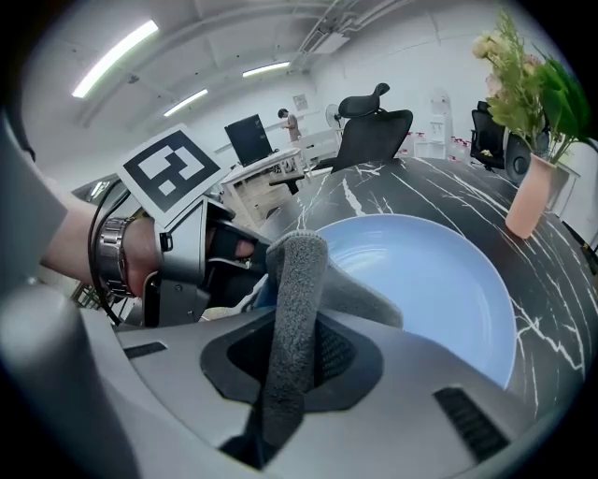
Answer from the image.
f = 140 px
Can you tell how far the grey cloth at (296, 309) is from the camera in m? Format: JSON

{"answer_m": 0.080}

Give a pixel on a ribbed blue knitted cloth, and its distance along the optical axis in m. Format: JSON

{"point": null, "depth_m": null}

For this image, determine the depth of the surface at (396, 233). Give it in m. Format: JSON

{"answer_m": 0.171}

What distance is the surface at (234, 158) from the camera at in m? Format: JSON

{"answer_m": 4.146}

